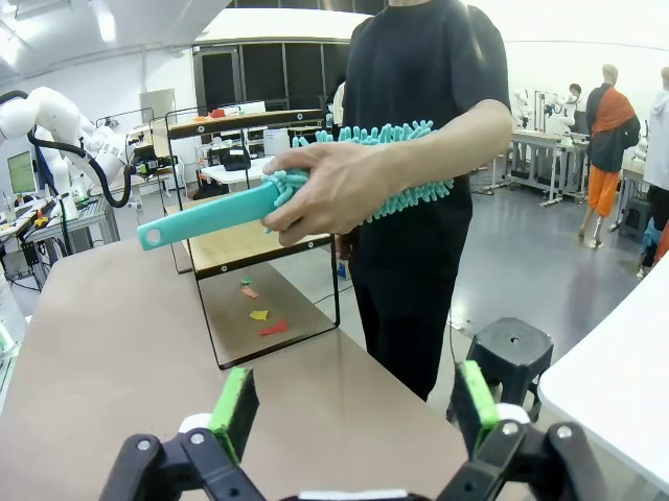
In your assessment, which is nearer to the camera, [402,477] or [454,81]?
[402,477]

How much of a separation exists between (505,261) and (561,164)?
7.245ft

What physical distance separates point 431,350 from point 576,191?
4.195 metres

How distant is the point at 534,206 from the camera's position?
3.778 metres

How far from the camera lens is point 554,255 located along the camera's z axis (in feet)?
8.567

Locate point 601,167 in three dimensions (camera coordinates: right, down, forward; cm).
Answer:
(204.4, -68.6, 228.1)

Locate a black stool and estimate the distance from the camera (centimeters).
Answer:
(511, 350), 114.2 centimeters

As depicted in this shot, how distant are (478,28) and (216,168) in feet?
6.528

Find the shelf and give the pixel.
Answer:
[225,245]

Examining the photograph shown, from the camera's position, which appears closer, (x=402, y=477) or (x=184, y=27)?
(x=402, y=477)

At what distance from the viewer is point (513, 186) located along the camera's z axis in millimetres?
4609

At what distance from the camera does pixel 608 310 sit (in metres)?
1.851

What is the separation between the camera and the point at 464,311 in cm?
204.4

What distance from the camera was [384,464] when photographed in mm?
360

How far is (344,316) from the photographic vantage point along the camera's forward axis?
2.126m

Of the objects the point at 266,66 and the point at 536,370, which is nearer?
the point at 536,370

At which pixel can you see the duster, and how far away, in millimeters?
[212, 215], 336 millimeters

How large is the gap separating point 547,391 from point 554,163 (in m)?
4.177

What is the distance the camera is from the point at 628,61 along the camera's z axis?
3.070 meters

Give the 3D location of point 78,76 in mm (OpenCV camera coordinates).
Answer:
(-3398, -2446, 3845)
